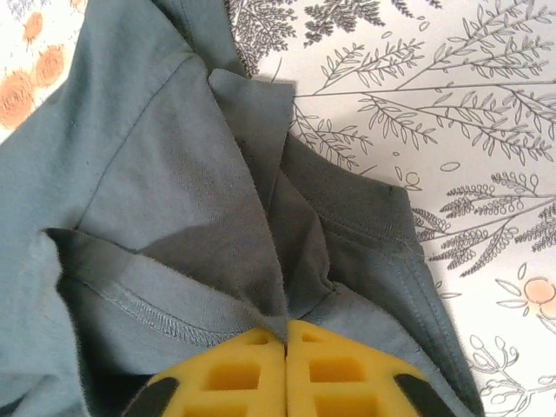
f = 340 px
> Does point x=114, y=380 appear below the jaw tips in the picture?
Yes.
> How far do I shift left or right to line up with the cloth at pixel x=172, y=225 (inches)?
2.1 inches left.
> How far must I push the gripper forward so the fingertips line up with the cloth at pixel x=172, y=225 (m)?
About 0.076 meters.
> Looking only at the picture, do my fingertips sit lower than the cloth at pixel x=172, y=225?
Yes.
